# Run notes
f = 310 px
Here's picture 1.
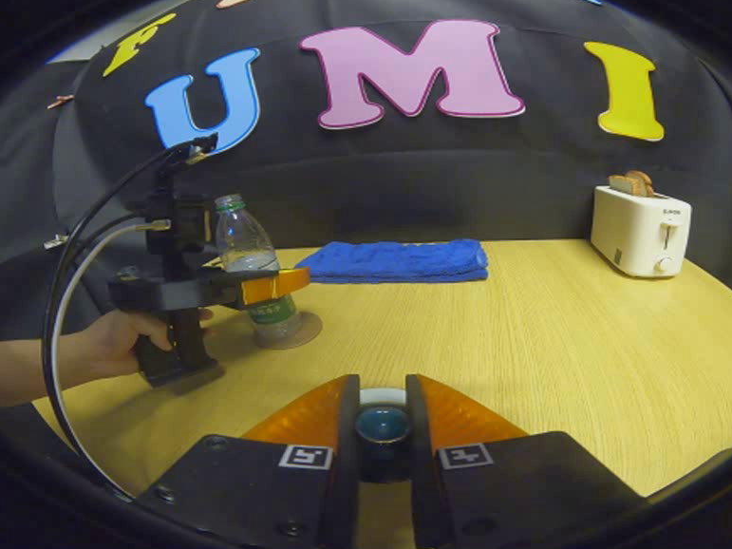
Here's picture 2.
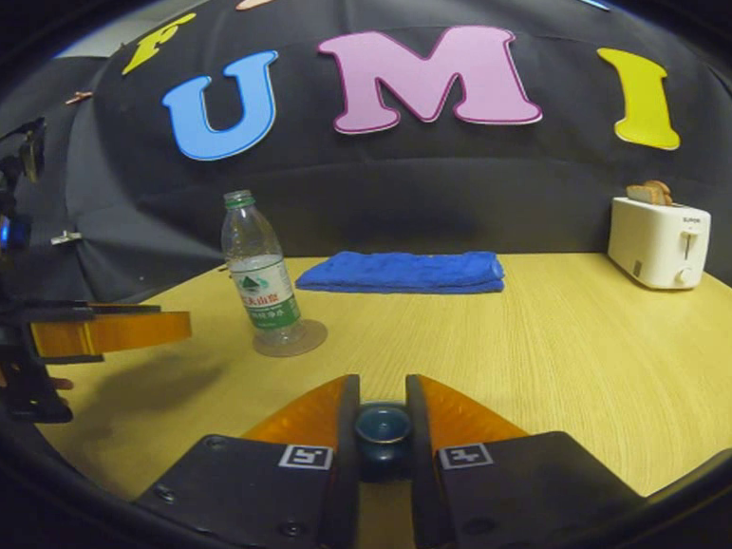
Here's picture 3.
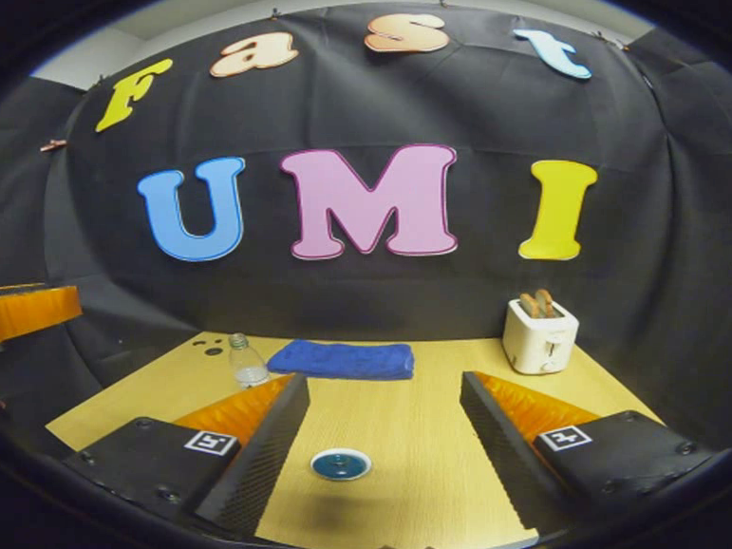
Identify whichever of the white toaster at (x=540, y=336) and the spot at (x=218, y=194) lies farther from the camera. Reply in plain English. Looks like the spot at (x=218, y=194).
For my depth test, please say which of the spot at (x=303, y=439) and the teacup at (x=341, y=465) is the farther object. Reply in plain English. The spot at (x=303, y=439) is further.
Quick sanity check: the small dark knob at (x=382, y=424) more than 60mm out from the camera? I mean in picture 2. Yes.
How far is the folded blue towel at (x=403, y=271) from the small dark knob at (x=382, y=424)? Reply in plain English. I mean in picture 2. The distance is about 452mm.
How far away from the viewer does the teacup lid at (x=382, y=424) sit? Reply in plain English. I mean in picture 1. Close to 104mm.
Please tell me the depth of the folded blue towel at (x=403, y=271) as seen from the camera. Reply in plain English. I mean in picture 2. Close to 545mm.
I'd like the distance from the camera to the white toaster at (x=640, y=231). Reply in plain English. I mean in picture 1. Around 348mm.
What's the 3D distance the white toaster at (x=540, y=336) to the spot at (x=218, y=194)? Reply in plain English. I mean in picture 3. Somewhere around 846mm.
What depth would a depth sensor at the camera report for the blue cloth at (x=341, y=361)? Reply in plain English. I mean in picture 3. Close to 741mm.
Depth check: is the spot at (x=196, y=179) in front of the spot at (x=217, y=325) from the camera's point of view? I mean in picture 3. Yes.
